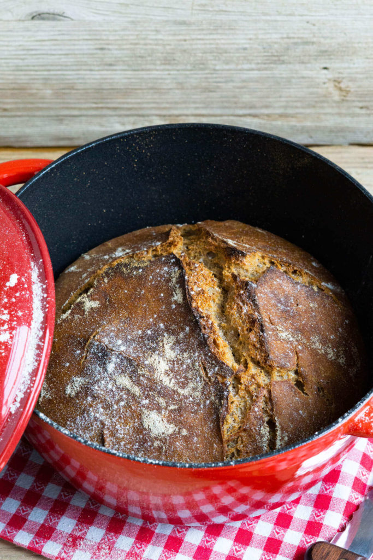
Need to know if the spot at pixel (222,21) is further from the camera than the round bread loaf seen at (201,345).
yes
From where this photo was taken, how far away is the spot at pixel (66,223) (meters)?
~0.674 meters
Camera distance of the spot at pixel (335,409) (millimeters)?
~562 millimeters
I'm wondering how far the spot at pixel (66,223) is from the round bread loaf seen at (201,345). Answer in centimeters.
~18.8 centimeters
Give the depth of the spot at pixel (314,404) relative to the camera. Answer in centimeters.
~55.7 centimeters
